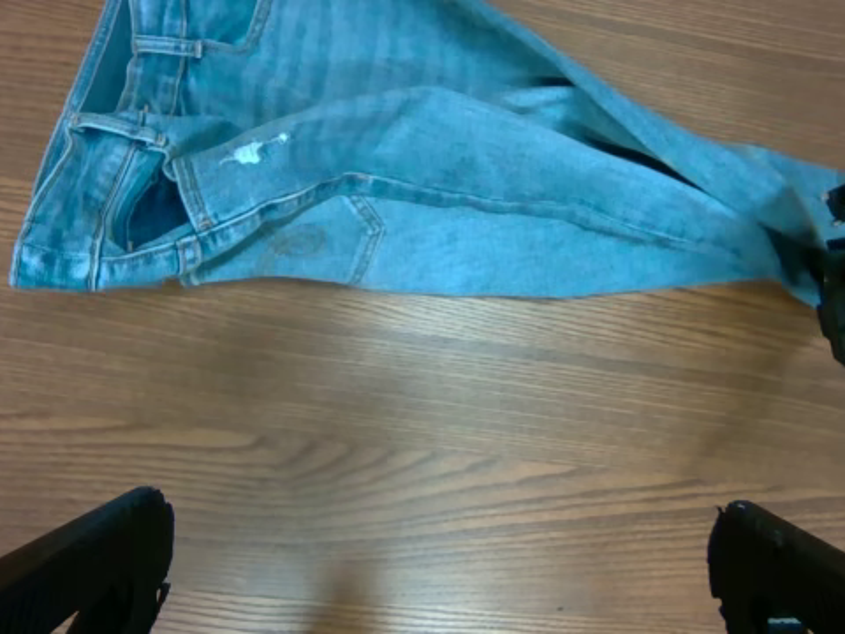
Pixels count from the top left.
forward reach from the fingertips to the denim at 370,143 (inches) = 14
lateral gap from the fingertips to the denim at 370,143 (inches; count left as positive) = 2
